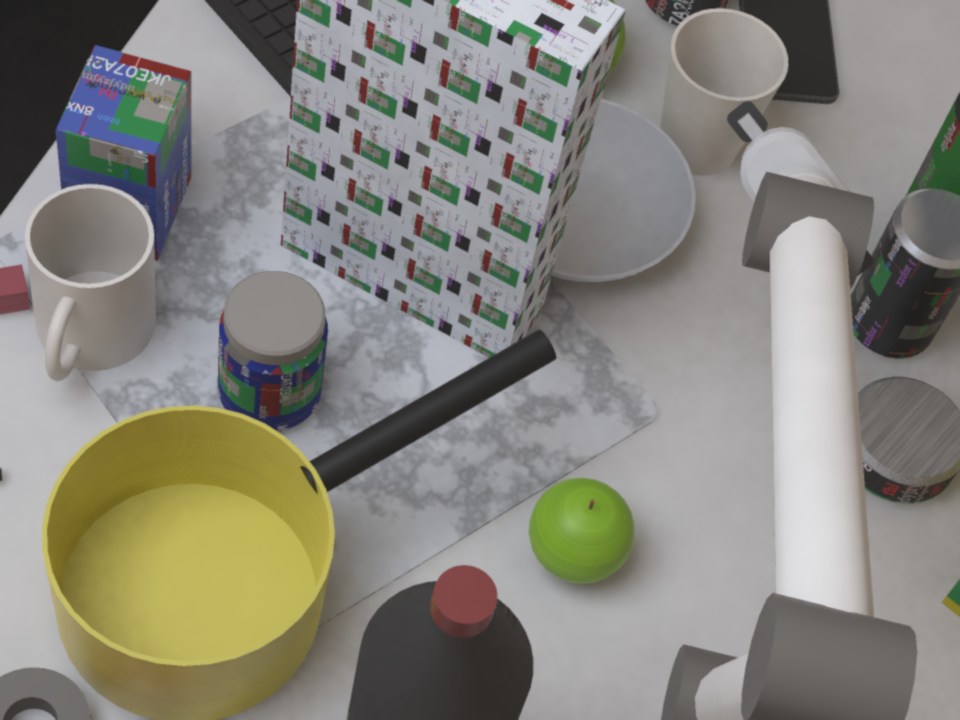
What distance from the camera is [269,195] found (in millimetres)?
1397

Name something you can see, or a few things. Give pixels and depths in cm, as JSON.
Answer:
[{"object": "pot", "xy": [216, 544], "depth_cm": 124.3}, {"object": "can", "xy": [910, 276], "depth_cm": 131.1}]

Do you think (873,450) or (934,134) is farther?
(934,134)

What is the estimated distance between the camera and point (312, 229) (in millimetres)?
1338

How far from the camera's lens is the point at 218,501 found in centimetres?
125.9

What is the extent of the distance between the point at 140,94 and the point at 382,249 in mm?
189

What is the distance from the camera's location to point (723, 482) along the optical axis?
1322 mm

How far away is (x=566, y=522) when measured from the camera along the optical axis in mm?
1224

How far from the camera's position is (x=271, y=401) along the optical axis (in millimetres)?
1256

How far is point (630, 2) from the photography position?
154.3 cm

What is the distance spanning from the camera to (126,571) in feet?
4.021

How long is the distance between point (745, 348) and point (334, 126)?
1.133ft

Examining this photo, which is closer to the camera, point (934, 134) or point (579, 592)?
point (579, 592)

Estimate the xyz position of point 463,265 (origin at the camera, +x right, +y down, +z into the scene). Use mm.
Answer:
(-11, -62, 1279)

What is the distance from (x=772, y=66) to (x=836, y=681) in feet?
2.348

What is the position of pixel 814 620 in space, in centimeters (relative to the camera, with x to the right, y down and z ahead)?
(13.6, 10.6, 79.6)

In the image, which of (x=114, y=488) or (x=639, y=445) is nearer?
(x=114, y=488)

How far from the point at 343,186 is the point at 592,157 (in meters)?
0.237
